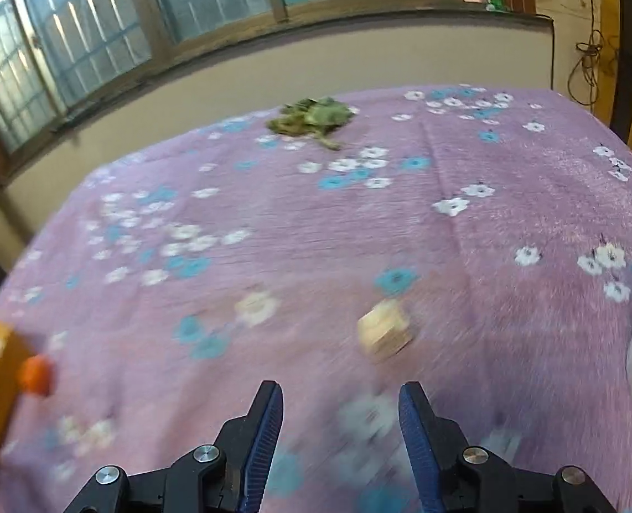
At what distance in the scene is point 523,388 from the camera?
133 mm

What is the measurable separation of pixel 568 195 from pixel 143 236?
0.41 m

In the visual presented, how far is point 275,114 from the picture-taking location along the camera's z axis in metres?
0.48

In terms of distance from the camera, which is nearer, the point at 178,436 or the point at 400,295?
the point at 178,436

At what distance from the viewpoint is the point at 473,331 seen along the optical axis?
165mm

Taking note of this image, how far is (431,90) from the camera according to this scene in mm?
441

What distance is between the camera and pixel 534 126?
1.050ft

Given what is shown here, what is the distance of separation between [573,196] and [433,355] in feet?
0.64

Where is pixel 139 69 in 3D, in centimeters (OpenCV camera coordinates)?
(-73.1, -80.0, 112.1)

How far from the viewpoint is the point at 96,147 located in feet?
4.01

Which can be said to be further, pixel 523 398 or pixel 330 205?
pixel 330 205

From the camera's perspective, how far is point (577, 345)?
0.455 ft

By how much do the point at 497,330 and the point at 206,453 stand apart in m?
0.15

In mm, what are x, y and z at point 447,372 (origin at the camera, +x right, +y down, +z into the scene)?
(65, 56, 152)

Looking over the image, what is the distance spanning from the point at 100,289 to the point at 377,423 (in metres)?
0.28

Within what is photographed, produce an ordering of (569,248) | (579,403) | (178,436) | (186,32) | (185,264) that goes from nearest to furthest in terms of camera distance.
1. (579,403)
2. (178,436)
3. (569,248)
4. (185,264)
5. (186,32)

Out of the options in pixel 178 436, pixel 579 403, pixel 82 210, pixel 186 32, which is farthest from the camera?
pixel 186 32

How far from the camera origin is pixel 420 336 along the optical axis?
171 mm

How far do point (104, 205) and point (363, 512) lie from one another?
18.90 inches

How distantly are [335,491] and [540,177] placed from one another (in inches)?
11.32

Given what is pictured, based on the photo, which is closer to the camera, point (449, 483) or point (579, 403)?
point (449, 483)

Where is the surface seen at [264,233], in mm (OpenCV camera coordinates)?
(-41, -19, 271)

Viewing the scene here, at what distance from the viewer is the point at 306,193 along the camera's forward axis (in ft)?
0.99
